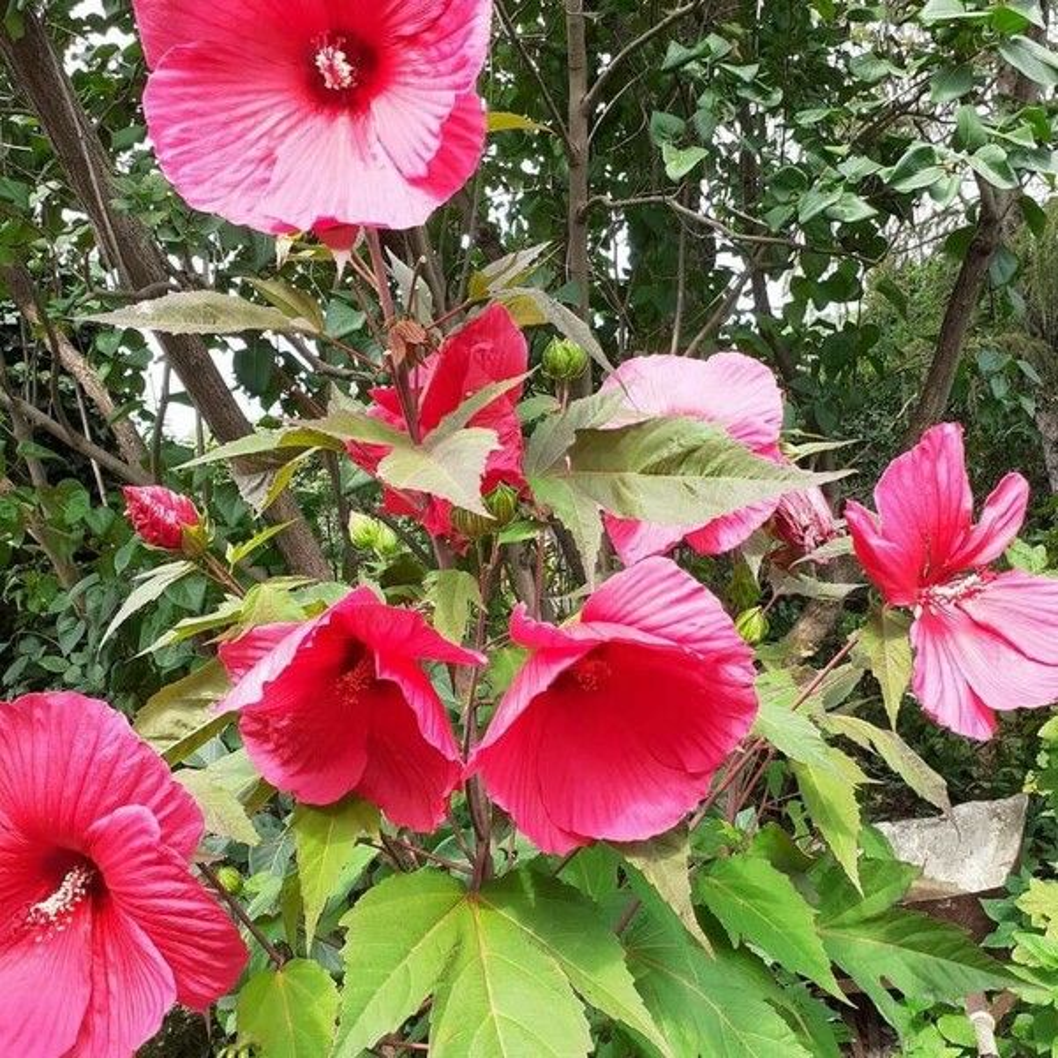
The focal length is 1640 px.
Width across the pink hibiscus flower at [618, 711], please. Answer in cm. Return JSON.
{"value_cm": 13.6}
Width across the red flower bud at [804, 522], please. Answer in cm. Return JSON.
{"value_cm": 3.6}
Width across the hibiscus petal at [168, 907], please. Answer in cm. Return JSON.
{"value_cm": 8.8}
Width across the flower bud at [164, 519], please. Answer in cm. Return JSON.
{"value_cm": 3.2}
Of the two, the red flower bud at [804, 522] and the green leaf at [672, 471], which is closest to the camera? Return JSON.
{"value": "green leaf"}
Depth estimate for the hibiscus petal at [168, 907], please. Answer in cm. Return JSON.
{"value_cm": 72.2}
